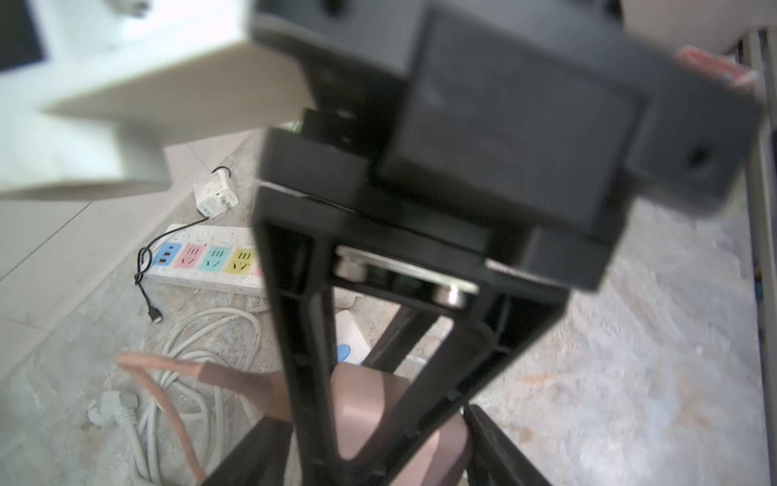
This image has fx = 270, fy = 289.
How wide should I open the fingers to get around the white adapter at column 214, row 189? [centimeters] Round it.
6 centimeters

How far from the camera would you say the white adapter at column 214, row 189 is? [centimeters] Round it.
42 centimeters

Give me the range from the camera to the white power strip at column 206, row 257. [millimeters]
352 millimeters

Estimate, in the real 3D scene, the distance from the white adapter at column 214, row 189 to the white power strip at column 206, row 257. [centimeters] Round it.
13 centimeters

